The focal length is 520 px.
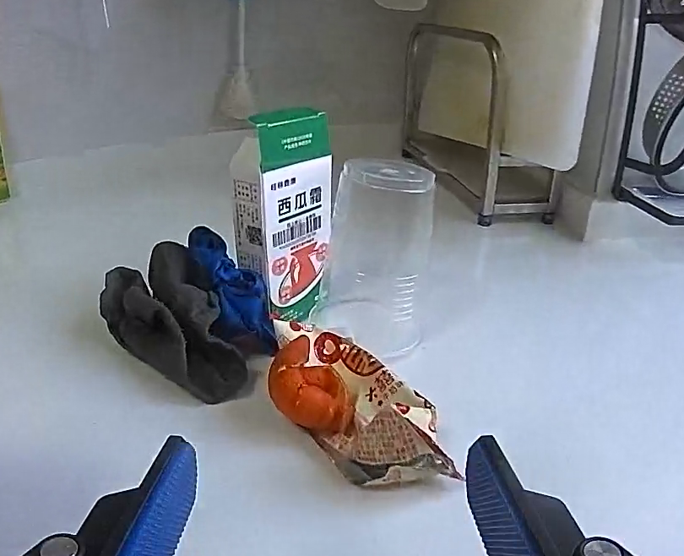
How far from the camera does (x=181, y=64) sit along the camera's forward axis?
21.26 inches

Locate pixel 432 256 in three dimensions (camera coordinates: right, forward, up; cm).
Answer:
(7.0, 40.0, 1.7)

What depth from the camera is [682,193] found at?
41.7cm

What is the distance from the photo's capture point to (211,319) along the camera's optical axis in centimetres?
25.2

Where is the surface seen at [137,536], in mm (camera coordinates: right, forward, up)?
(-35, 76, -44)

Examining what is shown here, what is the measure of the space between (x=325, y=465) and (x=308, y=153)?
160 mm

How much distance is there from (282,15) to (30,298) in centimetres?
40.5

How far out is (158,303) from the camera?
25.1 cm

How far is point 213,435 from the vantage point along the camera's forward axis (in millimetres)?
233

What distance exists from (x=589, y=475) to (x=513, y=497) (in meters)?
0.159

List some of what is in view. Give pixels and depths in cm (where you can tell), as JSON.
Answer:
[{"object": "snack wrapper", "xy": [371, 418], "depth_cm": 22.1}, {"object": "clear cup", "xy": [382, 258]}, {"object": "white counter", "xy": [622, 361], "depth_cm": 28.8}, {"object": "grey cloth", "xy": [171, 327], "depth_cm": 24.8}]

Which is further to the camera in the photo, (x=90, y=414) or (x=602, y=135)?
(x=602, y=135)

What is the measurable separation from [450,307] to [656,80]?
0.920 feet

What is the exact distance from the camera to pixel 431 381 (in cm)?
27.1

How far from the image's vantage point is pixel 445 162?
53.0 cm

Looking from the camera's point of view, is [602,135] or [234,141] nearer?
[602,135]

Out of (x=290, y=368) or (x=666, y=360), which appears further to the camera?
(x=666, y=360)

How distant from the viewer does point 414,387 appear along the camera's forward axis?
0.267 m
